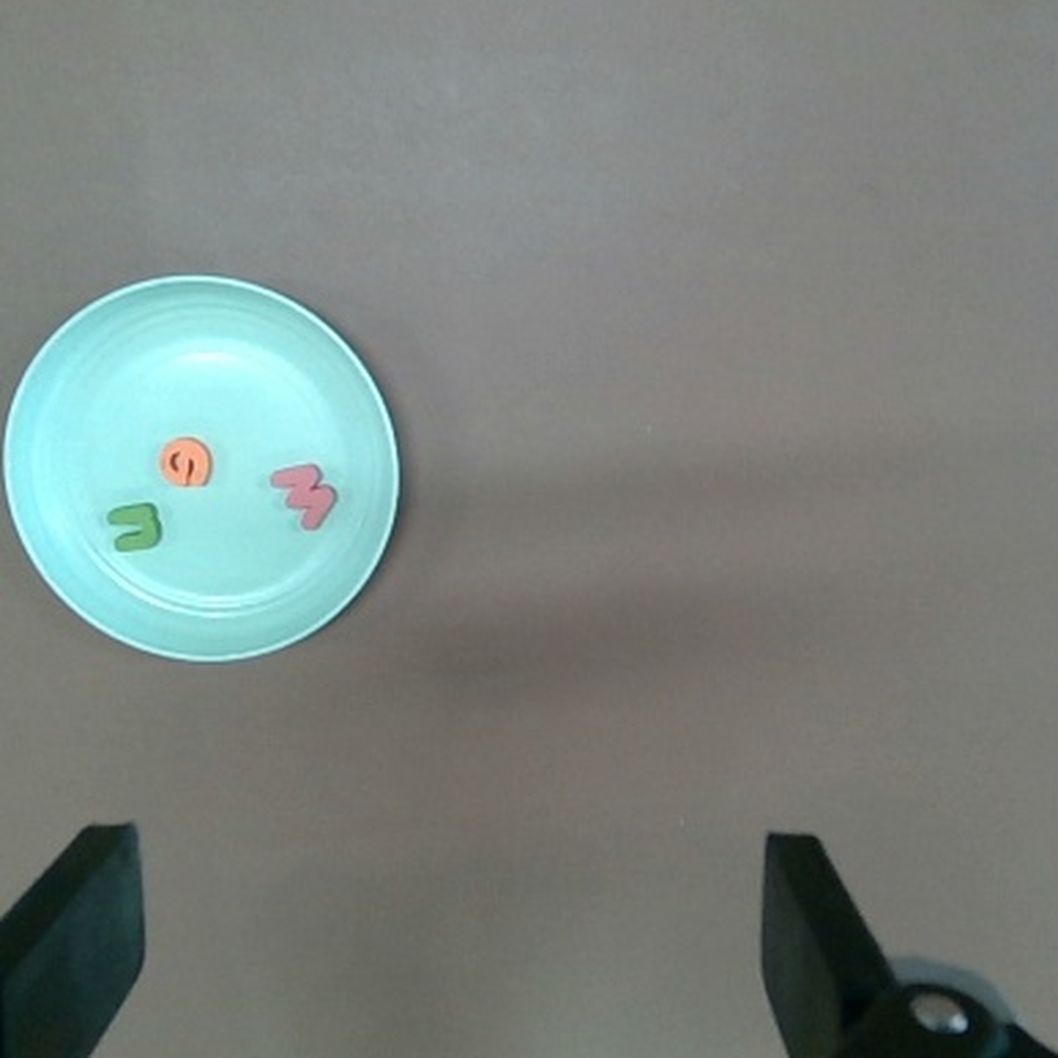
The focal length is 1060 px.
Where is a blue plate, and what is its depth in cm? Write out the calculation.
Pixel: (200, 449)
Endpoints: (4, 468), (397, 468)
Span in pixels = 397 - 4 = 393 px
Actual span ≈ 19.9 cm
Distance = focal length × actual span / span in pixels = 1060 × 19.9 / 393 = 53.7 cm
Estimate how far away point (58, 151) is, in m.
0.532
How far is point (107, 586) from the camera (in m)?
0.556
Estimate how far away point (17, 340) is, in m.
0.547
